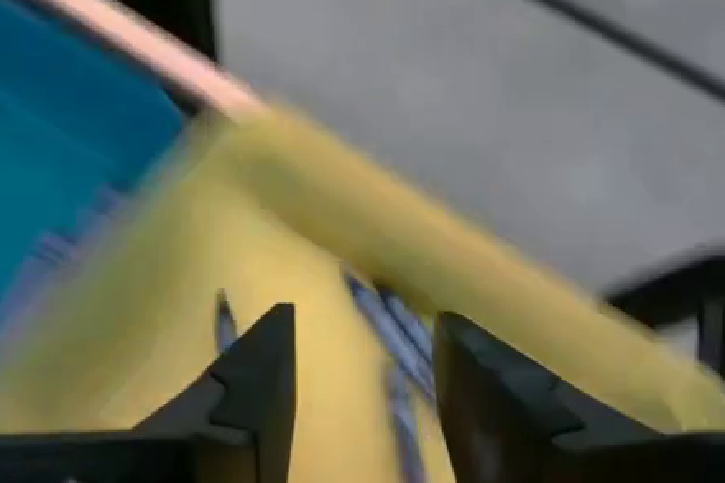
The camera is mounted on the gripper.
(1) how far left-right is the yellow tray near [280, 242] relative to the hand
Solution: Left by 1.0 inches
(2) Give me the depth of the yellow tray near [280, 242].
Solution: 8.8 inches
